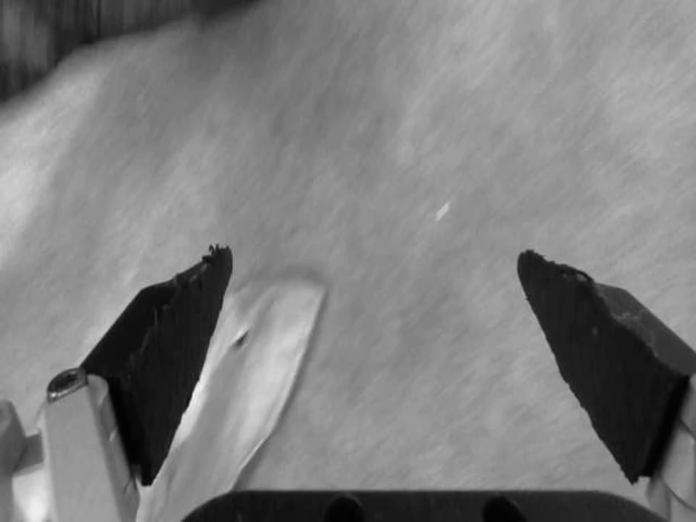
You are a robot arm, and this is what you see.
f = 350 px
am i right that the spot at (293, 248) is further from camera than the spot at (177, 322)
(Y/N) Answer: Y
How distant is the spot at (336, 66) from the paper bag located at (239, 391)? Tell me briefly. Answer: That's roughly 24.2 cm.
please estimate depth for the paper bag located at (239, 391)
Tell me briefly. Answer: Its depth is about 27.4 cm.
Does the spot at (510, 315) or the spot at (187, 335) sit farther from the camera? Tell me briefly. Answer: Probably the spot at (510, 315).
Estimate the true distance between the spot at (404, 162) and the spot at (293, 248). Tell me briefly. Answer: roughly 11.9 cm
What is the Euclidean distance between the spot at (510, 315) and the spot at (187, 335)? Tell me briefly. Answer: Looks like 28.2 cm.
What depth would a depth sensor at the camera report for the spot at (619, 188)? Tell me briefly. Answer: Somewhere near 31.1 cm.
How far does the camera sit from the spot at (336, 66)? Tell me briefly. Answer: Depth: 34.5 cm.
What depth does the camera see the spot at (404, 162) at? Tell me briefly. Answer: 32.9 cm or so.
